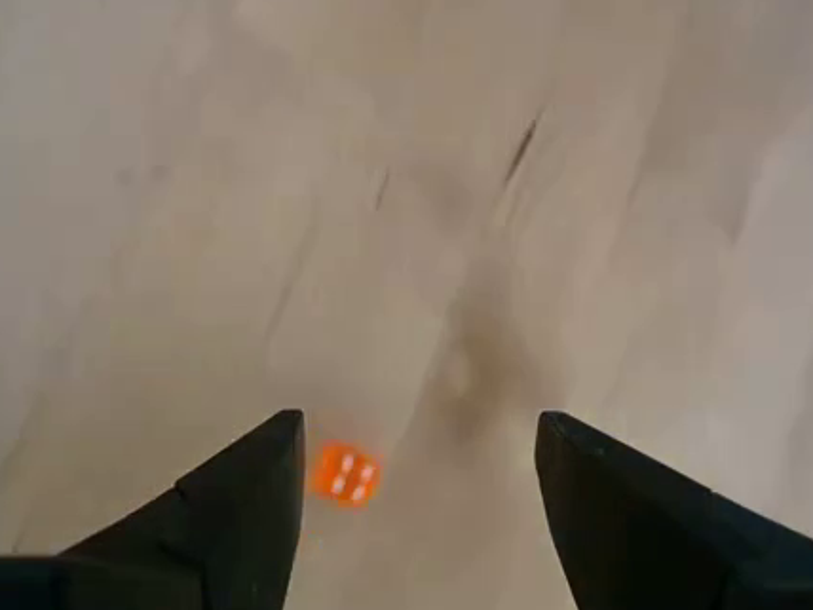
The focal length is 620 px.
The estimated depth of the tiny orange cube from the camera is 181 mm.
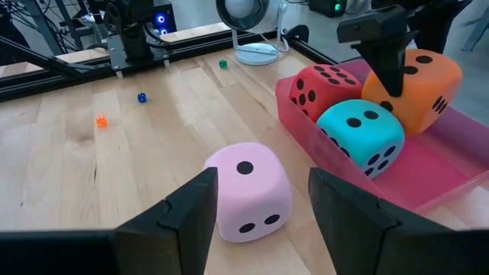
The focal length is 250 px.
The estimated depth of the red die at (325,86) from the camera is 302 mm.
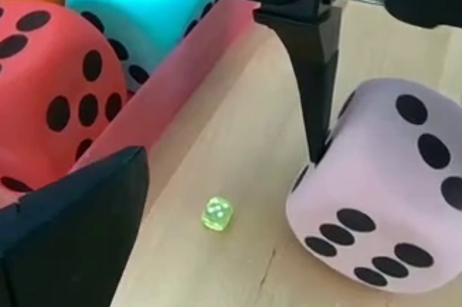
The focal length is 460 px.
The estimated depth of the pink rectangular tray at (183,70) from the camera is 281 mm.
